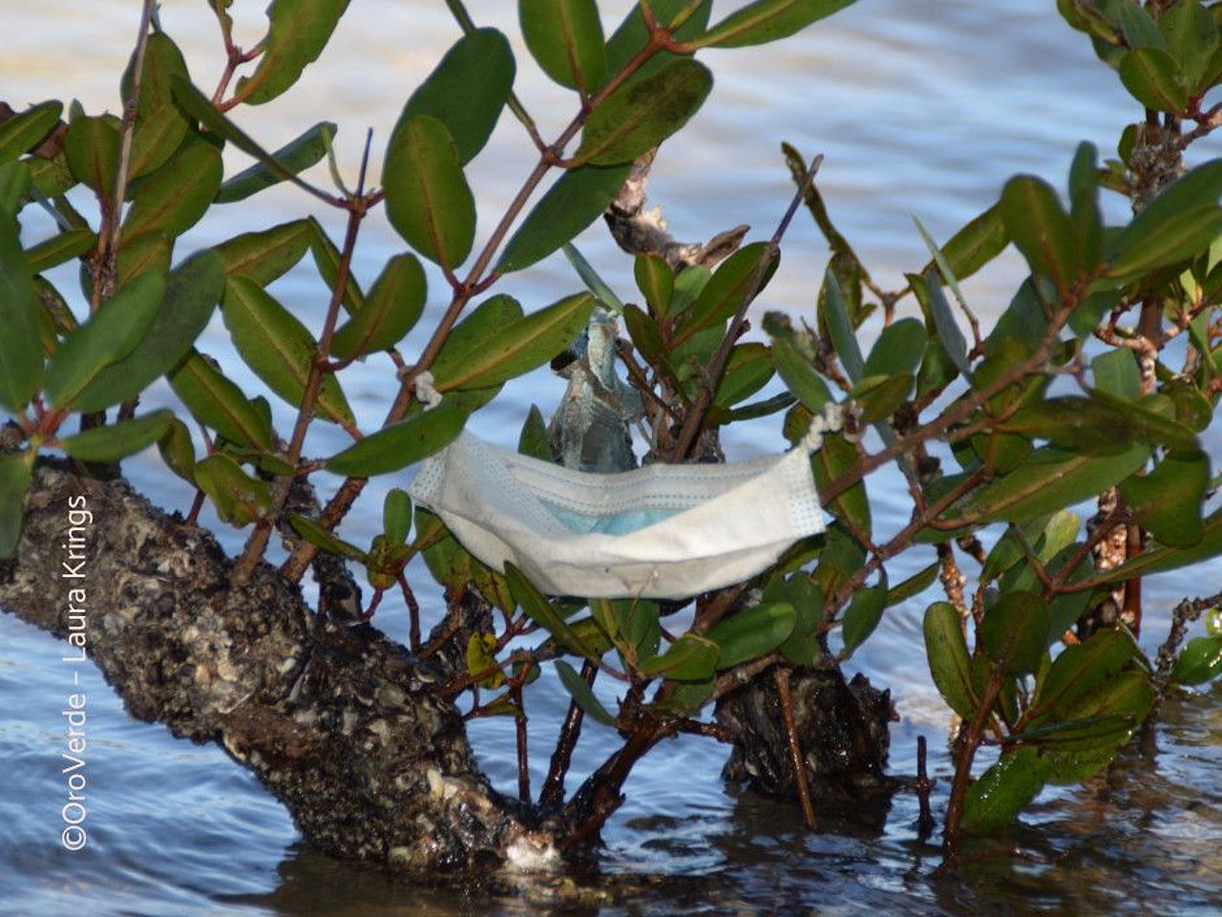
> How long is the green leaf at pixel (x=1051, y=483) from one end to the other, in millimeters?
Looks like 80 mm.
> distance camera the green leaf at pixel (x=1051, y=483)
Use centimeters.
Roughly 96.2 cm.
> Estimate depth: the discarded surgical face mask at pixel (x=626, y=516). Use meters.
About 1.021 m from the camera.
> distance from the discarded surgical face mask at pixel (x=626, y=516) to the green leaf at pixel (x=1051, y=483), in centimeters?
My estimate is 17.6 cm.
